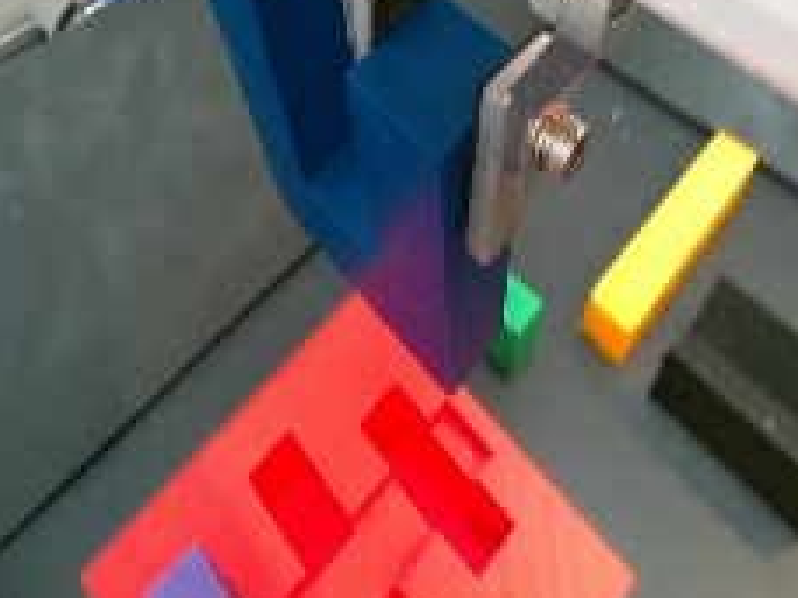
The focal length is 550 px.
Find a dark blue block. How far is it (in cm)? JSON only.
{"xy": [376, 159], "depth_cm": 14.8}
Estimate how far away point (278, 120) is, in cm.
20.0
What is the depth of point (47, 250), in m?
0.394
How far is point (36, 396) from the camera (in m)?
0.393
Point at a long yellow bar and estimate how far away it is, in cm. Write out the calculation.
Position in the image: (628, 299)
Endpoints: (595, 344), (737, 144)
Size in pixels = √((737 - 595)² + (344 - 144)²) = 245 px
Real size ≈ 19.8 cm
Depth = focal length · real size / size in pixels = 550 · 19.8 / 245 = 44.4 cm
